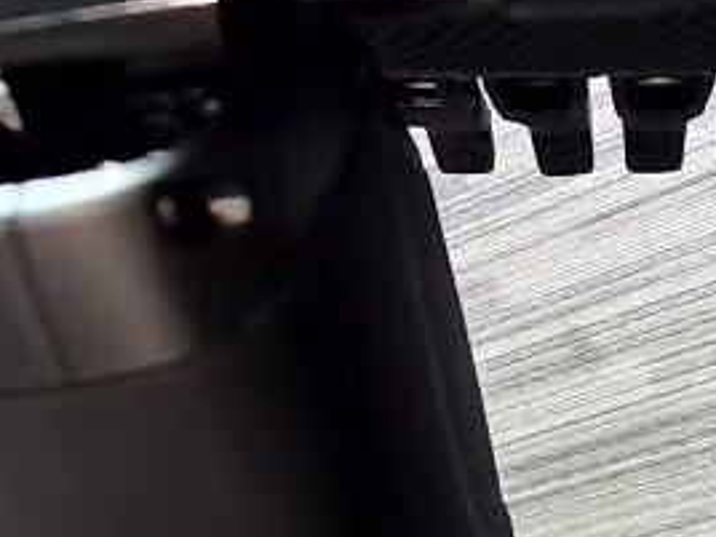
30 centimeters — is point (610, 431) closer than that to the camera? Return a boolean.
False
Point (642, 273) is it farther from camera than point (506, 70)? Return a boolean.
True
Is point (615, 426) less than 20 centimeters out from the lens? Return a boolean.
False
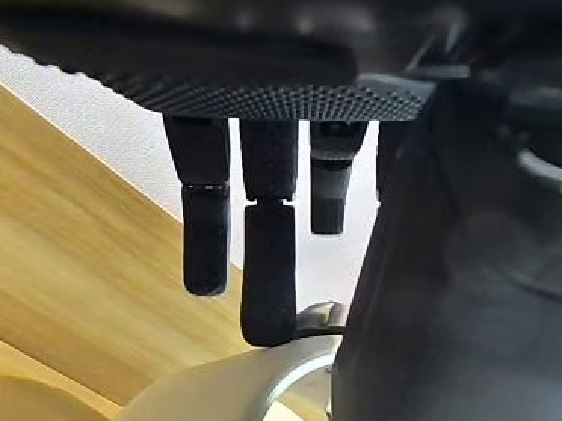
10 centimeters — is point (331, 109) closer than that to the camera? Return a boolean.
True
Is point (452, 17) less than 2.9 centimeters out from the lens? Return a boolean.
False
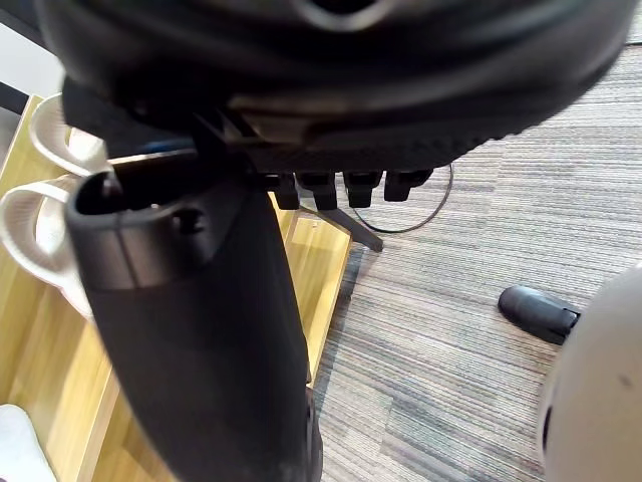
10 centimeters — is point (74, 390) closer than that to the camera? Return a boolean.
False
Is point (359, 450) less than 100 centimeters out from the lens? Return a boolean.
True
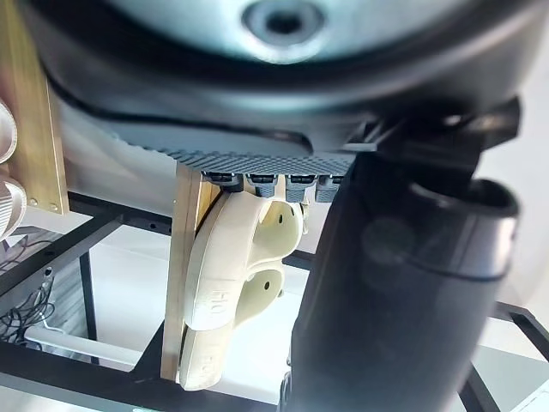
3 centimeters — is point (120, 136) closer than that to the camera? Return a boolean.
False
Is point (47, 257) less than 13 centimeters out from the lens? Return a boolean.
False
